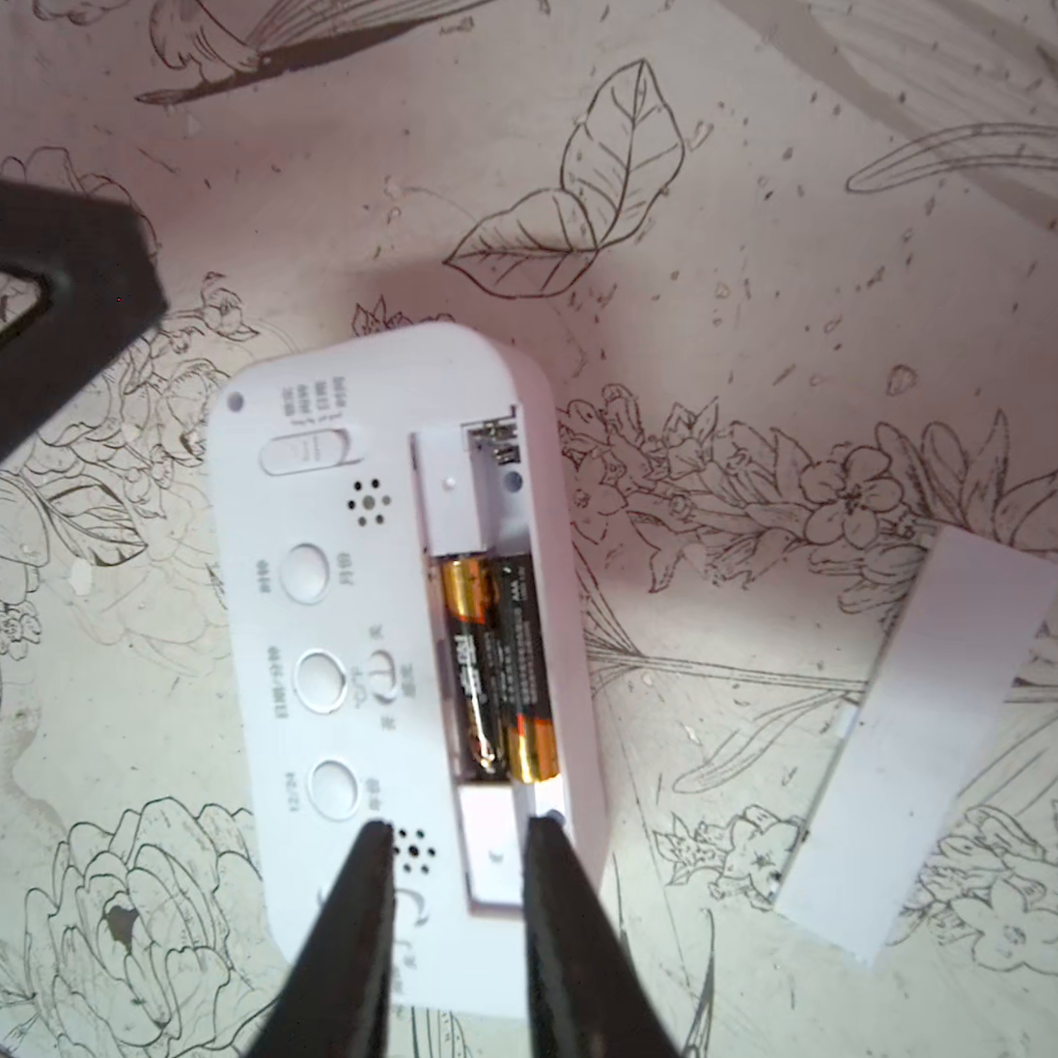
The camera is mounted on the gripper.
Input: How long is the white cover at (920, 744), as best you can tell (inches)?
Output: 3.8 inches
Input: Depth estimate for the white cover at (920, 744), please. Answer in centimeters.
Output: 14.7 centimeters
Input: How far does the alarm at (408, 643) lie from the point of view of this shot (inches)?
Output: 5.4 inches
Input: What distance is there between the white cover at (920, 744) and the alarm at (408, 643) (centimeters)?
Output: 11.7 centimeters
